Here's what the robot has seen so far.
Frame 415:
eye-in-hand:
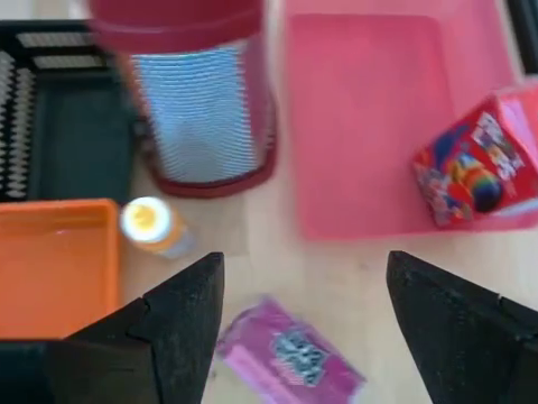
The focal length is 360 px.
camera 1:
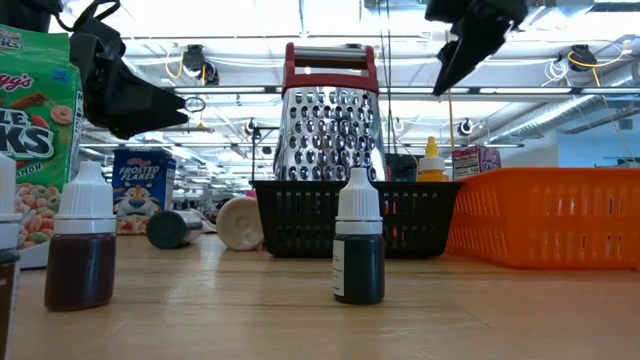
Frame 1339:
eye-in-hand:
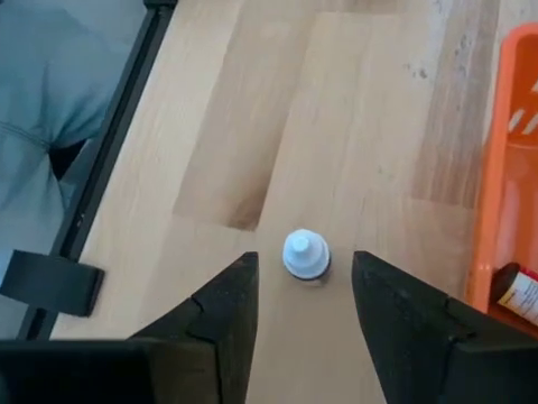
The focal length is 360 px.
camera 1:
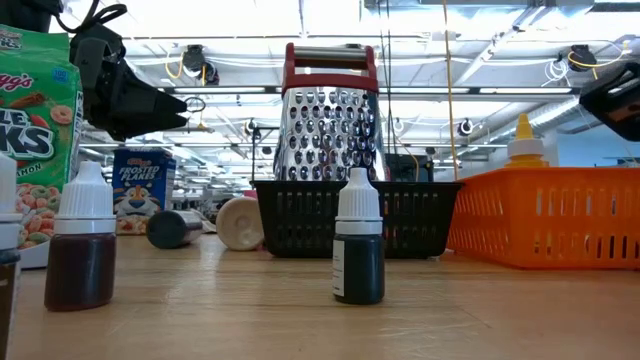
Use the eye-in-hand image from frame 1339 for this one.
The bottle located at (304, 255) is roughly 18 mm across.
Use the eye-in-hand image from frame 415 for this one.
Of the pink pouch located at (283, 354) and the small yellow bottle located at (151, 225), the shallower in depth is the pink pouch.
